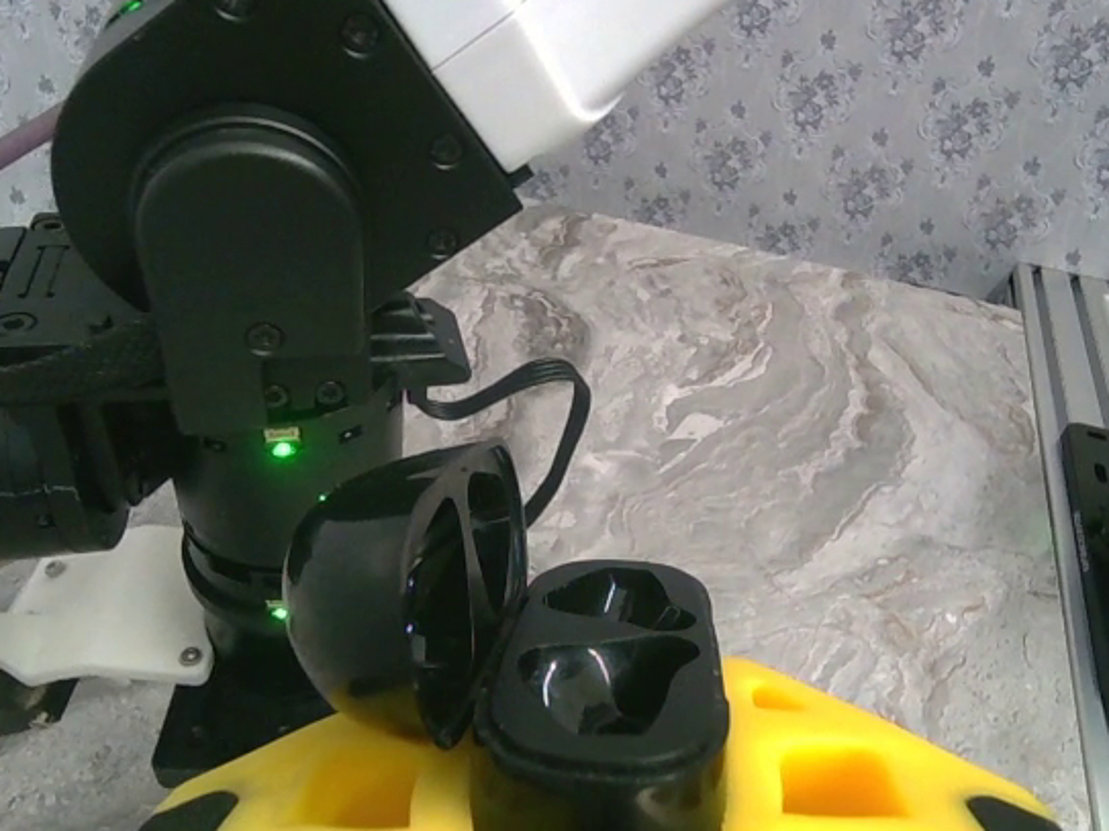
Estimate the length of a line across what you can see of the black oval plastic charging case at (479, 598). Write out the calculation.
Actual size ≈ 3.8 cm
Edges: (298, 530), (722, 690)
Size in pixels = sqrt((722 - 298)^2 + (690 - 530)^2) = 453 px
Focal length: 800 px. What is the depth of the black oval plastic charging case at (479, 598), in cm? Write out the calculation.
Depth = focal length * actual size / size in pixels = 800 * 3.8 / 453 = 6.7 cm
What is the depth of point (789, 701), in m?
0.078
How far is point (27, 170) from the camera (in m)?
0.606
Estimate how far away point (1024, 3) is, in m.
0.553
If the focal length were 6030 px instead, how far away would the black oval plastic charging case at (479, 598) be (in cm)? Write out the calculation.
Depth = focal length * actual size / size in pixels = 6030 * 3.8 / 453 = 50.6 cm
